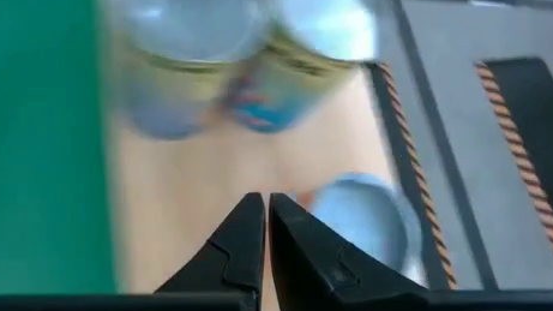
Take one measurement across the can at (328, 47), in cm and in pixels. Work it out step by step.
Actual span ≈ 5.2 cm
Opposite edges: (269, 34), (373, 58)
Apparent span = √((373 − 269)² + (58 − 34)²) = 107 px
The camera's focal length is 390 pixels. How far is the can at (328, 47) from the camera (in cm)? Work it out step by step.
Distance = focal length × actual span / apparent span = 390 × 5.2 / 107 = 19.0 cm
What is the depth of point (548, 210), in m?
1.609
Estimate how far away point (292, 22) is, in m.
0.178
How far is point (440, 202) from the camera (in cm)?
148.0
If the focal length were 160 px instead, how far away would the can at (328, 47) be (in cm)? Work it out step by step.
Distance = focal length × actual span / apparent span = 160 × 5.2 / 107 = 7.8 cm
